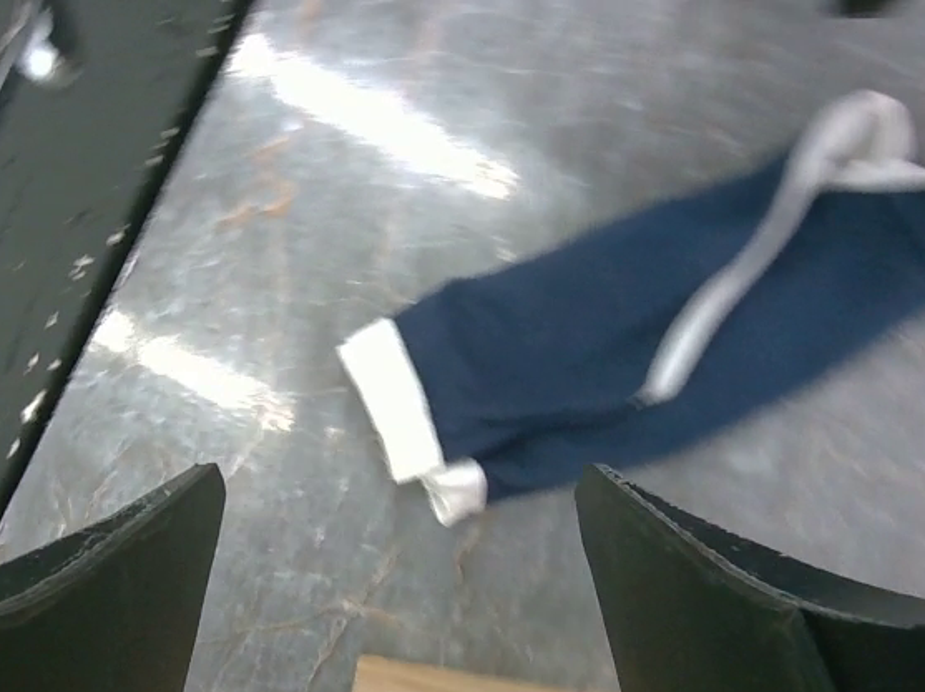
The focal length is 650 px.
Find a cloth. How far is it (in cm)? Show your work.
Location: (611, 349)
Opposite edges: (616, 220), (715, 431)
Size in the image = sqrt((715 - 616)**2 + (431 - 220)**2) = 233 px
Physical size ~ 8.8 cm
Distance from the camera = focal length * physical size / size in the image = 650 * 8.8 / 233 = 24.5 cm
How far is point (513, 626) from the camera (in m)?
0.260
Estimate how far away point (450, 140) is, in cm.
24.4
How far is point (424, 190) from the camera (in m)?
0.245
